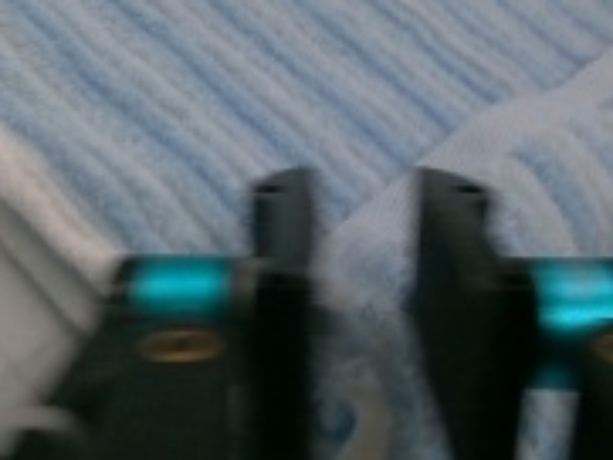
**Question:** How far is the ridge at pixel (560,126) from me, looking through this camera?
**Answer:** Maybe 16 cm.

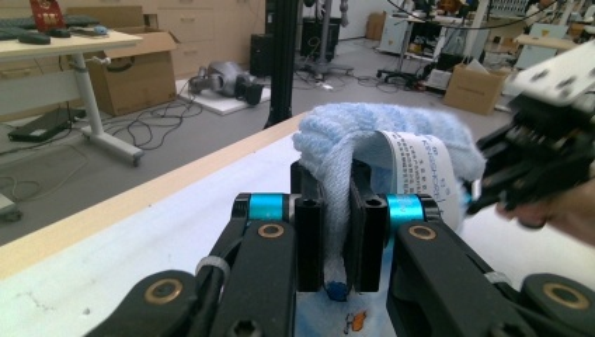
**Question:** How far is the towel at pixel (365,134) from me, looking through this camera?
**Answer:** Maybe 11 cm.

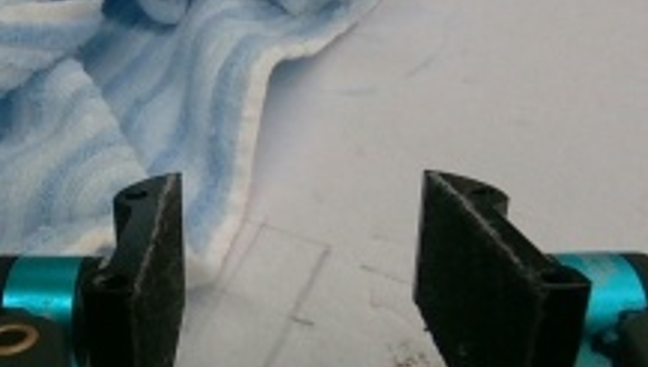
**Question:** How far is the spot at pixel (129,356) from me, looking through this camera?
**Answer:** Maybe 7 cm.

